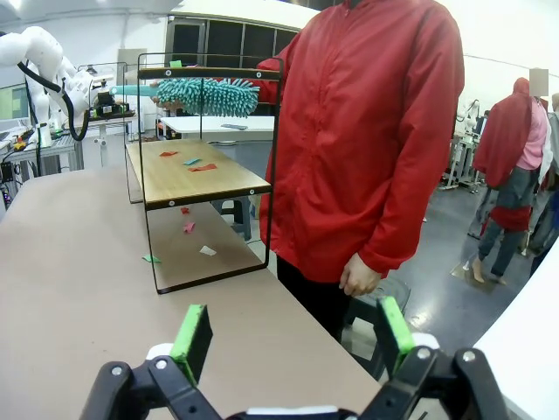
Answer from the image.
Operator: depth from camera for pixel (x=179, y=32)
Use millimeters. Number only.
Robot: 5468
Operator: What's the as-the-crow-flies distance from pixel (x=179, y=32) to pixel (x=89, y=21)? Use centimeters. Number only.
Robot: 192.9
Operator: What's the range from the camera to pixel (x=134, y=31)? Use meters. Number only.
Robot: 4.896
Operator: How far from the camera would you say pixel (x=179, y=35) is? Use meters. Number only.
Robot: 5.492
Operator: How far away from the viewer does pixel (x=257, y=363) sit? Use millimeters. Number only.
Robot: 380
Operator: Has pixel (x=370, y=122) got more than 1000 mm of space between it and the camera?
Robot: nope
